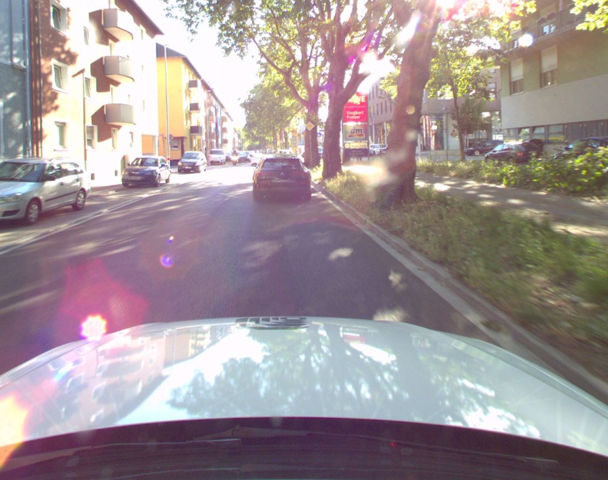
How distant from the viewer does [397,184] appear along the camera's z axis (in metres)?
9.56

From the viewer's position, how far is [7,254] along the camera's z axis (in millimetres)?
7032

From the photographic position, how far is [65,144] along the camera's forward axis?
19456mm

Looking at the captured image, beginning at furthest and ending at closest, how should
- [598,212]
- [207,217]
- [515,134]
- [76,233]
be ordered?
[515,134]
[207,217]
[76,233]
[598,212]

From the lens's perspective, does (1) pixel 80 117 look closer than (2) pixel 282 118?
Yes

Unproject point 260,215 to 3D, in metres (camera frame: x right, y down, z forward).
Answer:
(-1.05, -0.59, 10.35)

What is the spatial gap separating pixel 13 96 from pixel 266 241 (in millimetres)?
13678

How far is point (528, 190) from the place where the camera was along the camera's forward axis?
37.4 ft

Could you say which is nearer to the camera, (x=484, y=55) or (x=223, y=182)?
(x=223, y=182)

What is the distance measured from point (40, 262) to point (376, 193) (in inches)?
259

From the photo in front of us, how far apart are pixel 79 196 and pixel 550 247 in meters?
11.6

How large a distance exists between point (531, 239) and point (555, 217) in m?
2.18

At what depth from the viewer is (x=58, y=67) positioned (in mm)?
18424

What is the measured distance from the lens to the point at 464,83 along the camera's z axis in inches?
1230

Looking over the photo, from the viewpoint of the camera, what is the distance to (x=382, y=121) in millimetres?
74582

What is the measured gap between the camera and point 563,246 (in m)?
5.32

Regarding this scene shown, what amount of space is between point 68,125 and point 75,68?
2907 millimetres

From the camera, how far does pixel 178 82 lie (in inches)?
1847

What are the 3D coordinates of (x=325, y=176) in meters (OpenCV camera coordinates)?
(0.84, -2.71, 18.84)

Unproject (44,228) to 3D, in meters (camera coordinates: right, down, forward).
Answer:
(-5.72, -0.22, 9.33)

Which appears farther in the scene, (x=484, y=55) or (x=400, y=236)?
(x=484, y=55)

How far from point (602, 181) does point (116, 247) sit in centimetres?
1092

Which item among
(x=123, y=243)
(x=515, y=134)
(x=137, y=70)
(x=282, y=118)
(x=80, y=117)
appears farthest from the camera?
(x=282, y=118)
